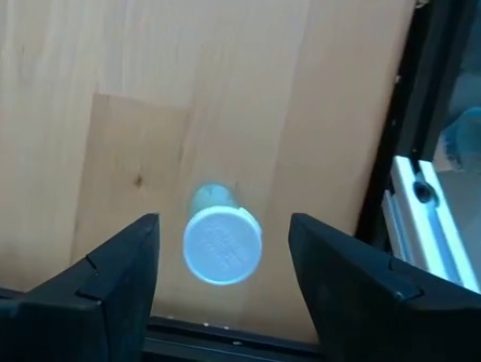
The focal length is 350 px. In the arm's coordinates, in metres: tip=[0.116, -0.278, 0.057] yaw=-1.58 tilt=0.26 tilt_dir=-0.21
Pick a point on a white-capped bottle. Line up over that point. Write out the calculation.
White-capped bottle: at (220, 244)
Where the gripper would land: (218, 223)
Gap right in the image ≈ 0.000 m
Gap up in the image ≈ -0.008 m
Image right, in the arm's axes = (cos(yaw), sin(yaw)) = (cos(-1.58), sin(-1.58)) = (-0.009, -1.000)
Image up, in the arm's axes = (-sin(yaw), cos(yaw)) = (1.000, -0.009)
Move = gap right · image right + gap up · image up = 0.000 · (-0.009, -1.000) + (-0.008) · (1.000, -0.009) = (-0.008, 0.000) m
New position = tip + move = (0.116, -0.278) + (-0.008, 0.000) = (0.108, -0.278) m
Distance to move = √((-0.008)² + 0.000²) = 0.008 m
Lined up before the move (within 0.02 m)? 0.008 < 0.02, so yes
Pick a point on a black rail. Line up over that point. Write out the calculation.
Black rail: at (430, 93)
Where the gripper would land: (218, 223)
Gap right in the image ≈ 0.113 m
Gap up in the image ≈ 0.051 m
Image right, in the arm's axes = (cos(yaw), sin(yaw)) = (cos(-1.58), sin(-1.58)) = (-0.009, -1.000)
Image up, in the arm's axes = (-sin(yaw), cos(yaw)) = (1.000, -0.009)
Move = gap right · image right + gap up · image up = 0.113 · (-0.009, -1.000) + 0.051 · (1.000, -0.009) = (0.050, -0.113) m
New position = tip + move = (0.116, -0.278) + (0.050, -0.113) = (0.166, -0.391) m
Distance to move = √(0.050² + (-0.113)²) = 0.124 m
Lined up before the move (within 0.02 m)? 0.124 ≥ 0.02, so no
